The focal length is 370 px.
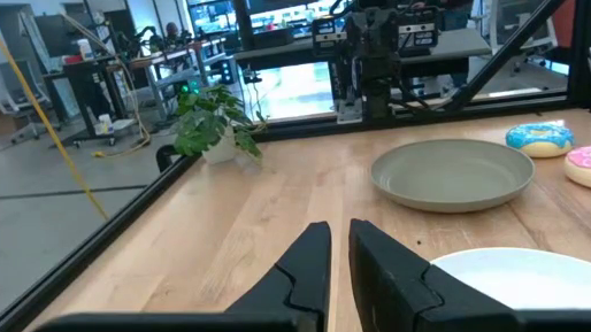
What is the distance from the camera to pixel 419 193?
0.463 meters

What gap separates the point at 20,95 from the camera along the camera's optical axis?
477.6 cm

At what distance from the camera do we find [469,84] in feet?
2.233

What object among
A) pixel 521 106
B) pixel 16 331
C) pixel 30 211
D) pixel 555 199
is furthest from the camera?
pixel 30 211

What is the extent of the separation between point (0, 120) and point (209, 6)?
303.5 cm

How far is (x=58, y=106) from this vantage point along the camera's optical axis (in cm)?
423.3

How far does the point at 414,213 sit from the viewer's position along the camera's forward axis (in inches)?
16.92

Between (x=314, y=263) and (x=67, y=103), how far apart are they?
16.498 feet

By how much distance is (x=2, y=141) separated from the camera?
15.182ft

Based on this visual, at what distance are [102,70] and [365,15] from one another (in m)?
4.158

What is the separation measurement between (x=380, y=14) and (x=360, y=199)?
0.861ft

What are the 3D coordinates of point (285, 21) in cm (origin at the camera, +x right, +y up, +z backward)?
(-3.4, 50.3, -129.1)

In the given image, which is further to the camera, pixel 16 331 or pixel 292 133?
pixel 292 133

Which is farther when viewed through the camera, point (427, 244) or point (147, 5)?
point (147, 5)

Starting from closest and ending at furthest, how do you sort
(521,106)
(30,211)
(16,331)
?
(16,331) < (521,106) < (30,211)

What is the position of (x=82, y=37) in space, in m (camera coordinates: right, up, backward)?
(-2.401, 1.449, -4.186)

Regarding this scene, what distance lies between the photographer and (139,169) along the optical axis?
10.597 feet

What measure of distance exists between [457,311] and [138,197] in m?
0.582

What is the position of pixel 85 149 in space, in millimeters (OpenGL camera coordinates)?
(-2313, 177, -4113)

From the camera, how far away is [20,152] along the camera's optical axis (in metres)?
4.419

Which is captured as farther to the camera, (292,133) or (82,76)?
(82,76)

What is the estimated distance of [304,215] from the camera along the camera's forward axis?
0.471m

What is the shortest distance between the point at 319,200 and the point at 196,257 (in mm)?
174
